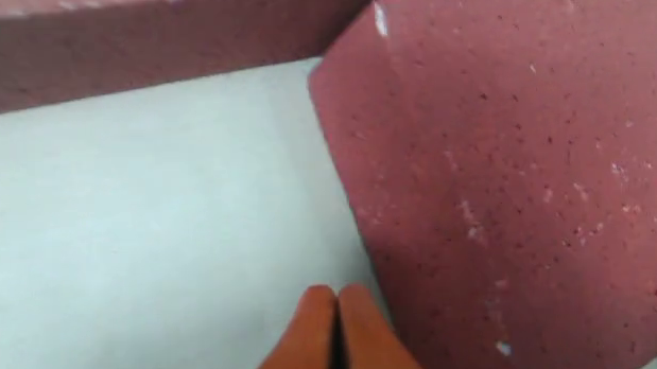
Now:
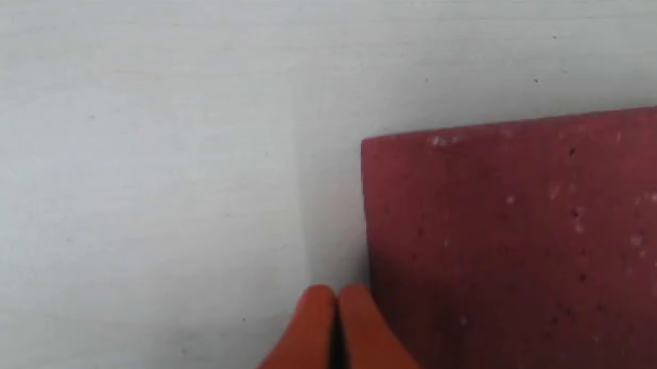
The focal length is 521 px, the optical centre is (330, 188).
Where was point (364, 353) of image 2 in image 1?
on the gripper
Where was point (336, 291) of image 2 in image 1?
on the gripper
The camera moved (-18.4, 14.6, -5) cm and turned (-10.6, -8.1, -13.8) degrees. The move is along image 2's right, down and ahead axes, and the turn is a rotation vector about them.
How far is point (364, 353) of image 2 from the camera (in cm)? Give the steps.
In image 1: it moves with the camera, so can't triangulate
Depth: about 8.6 cm
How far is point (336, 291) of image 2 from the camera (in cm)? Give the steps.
In image 1: it moves with the camera, so can't triangulate
Depth: about 15.8 cm
